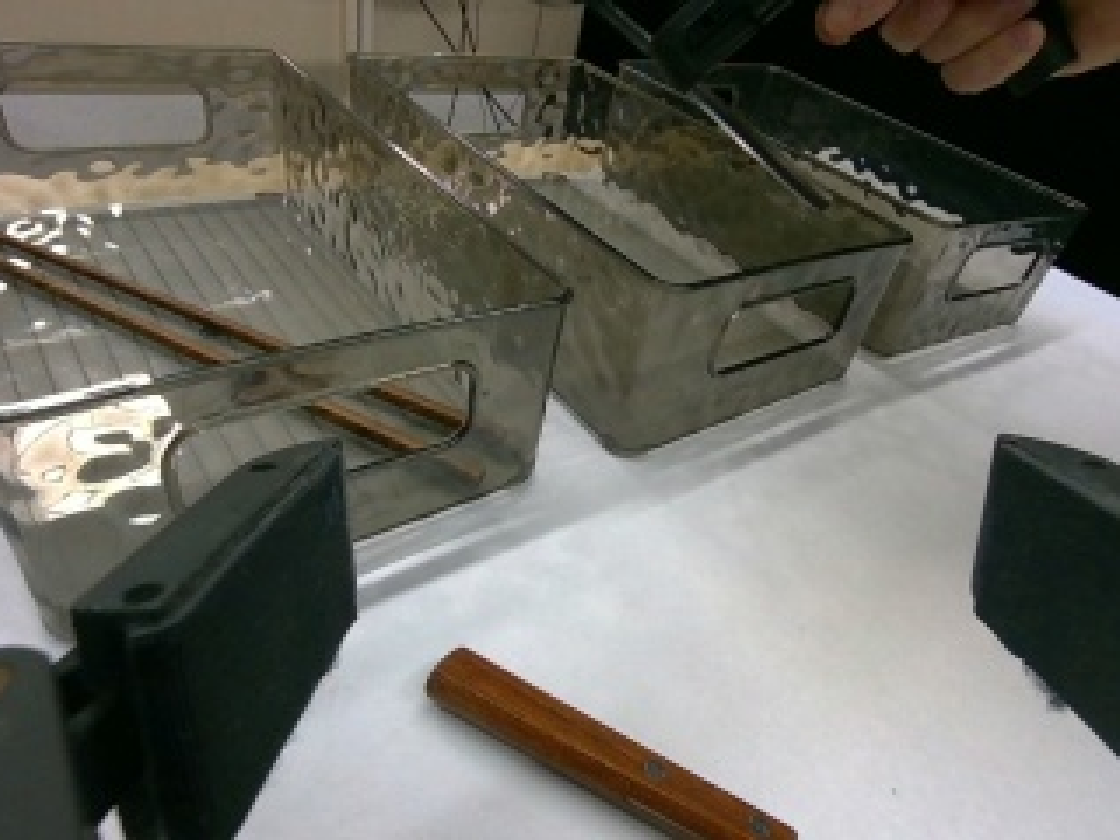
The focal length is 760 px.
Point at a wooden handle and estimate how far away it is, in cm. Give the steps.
Location: (477, 691)
Opposite edges: (595, 788), (623, 736)
Apparent size = sqrt((623 - 595)^2 + (788 - 736)^2) = 59 px
Real size: about 1.4 cm
Distance = focal length * real size / apparent size = 760 * 1.4 / 59 = 18.0 cm
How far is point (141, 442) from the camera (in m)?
0.171
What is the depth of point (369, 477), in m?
0.222
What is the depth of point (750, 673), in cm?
22.8
